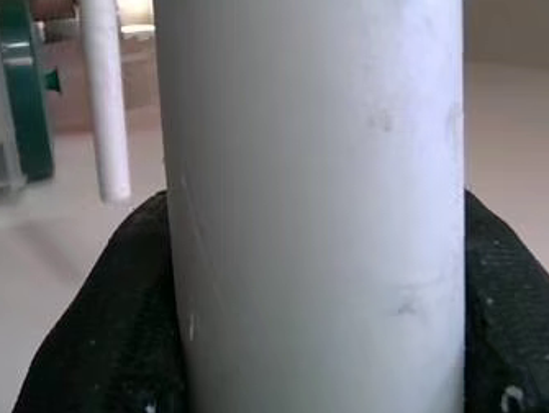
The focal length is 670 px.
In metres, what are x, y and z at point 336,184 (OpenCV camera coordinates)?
(0.005, -0.002, 0.057)

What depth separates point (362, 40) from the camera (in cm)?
5.5

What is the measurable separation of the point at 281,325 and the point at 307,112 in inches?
0.76

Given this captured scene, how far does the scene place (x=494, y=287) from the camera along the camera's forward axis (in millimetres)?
65

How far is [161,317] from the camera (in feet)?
0.214

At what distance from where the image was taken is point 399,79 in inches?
2.25

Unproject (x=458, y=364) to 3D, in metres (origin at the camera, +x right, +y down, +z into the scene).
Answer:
(0.017, 0.015, 0.067)

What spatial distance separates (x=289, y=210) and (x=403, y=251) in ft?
0.036

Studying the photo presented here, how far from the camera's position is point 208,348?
6.5 cm

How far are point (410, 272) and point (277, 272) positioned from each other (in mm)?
12

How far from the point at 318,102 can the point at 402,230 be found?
1.4cm

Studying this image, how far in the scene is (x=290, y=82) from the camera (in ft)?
0.183

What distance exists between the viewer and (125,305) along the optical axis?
0.215 feet

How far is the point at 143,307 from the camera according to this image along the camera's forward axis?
0.214ft

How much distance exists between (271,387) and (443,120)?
29 mm

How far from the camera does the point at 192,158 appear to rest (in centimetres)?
6.1

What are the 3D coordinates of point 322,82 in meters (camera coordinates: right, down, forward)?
(0.004, -0.010, 0.056)
